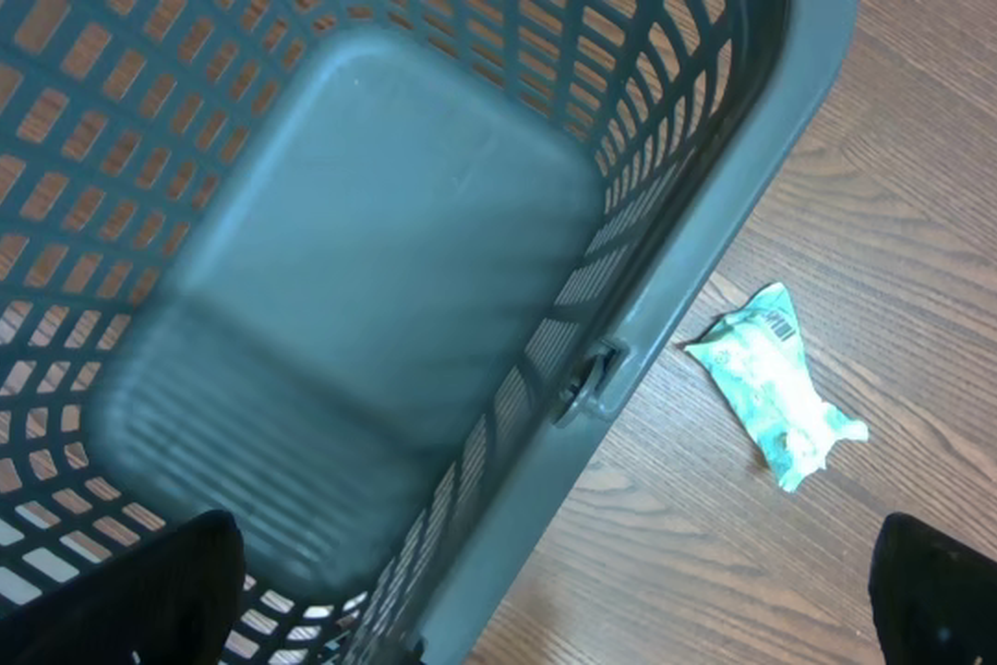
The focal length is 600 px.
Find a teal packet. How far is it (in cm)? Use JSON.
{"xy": [750, 350], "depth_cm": 43.8}
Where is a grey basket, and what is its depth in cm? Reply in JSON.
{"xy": [401, 196], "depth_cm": 41.7}
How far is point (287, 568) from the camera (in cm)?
41.2
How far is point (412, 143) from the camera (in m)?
0.417
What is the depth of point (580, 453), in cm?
16.4
